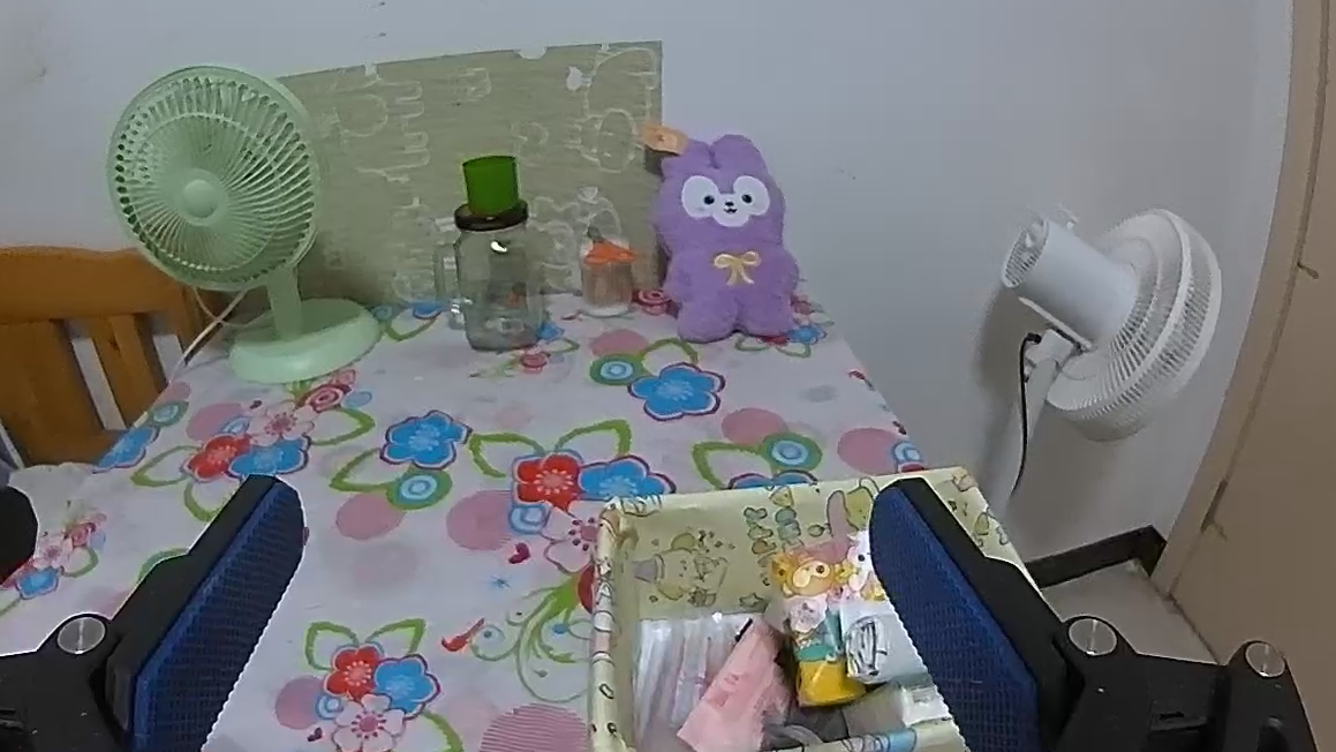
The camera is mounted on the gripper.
How wide does the purple plush bunny measure (mm)?
Answer: 119 mm
Any idea how far the white floor fan at [1124, 302] is from the purple plush bunny at [734, 277] (mm)?
Answer: 463 mm
Which one is closer up, the white floor fan or the pale green cartoon-print box?
Answer: the pale green cartoon-print box
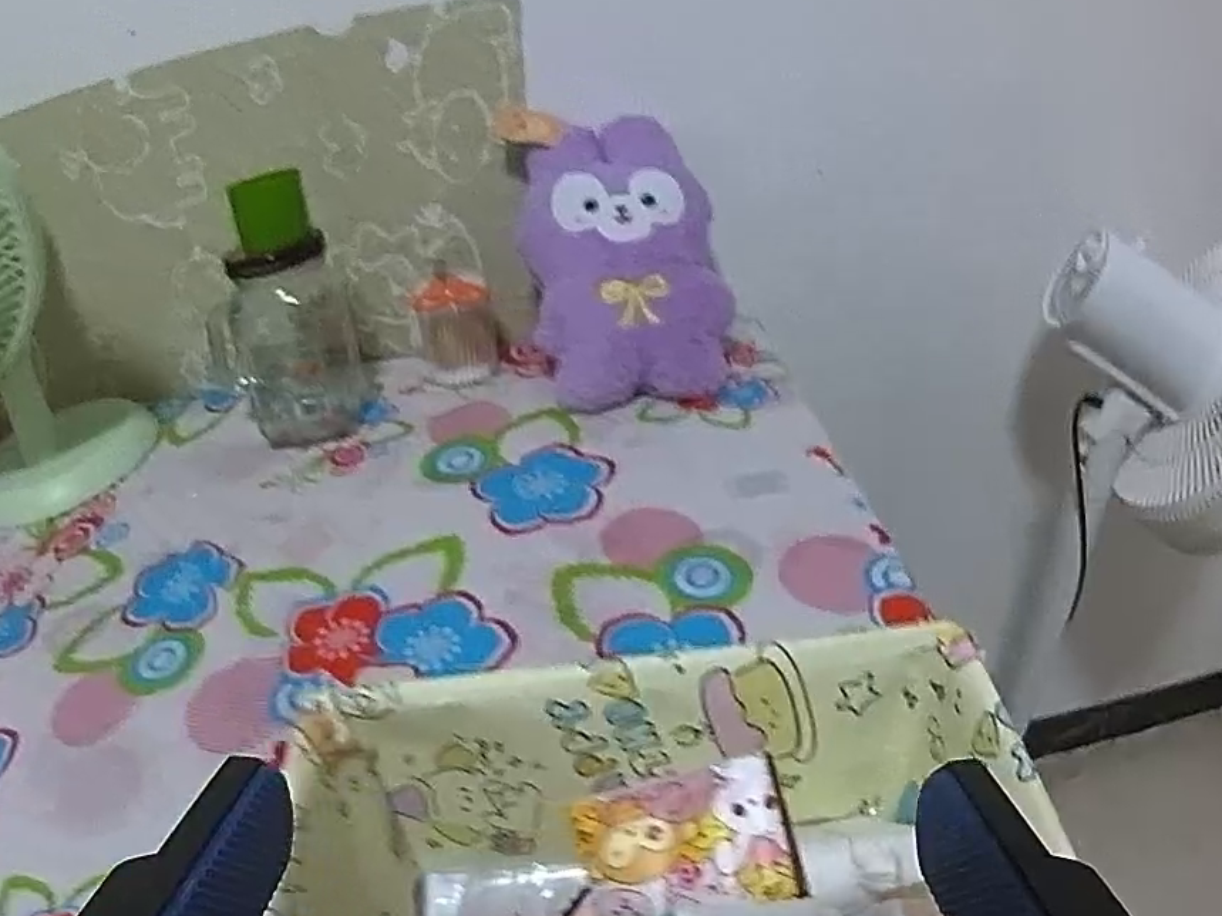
Any idea how far the pale green cartoon-print box at [414, 780] is from the purple plush bunny at [636, 305] (mm)?
Answer: 382 mm
Which one is closer up, the pale green cartoon-print box or the purple plush bunny?
Answer: the pale green cartoon-print box
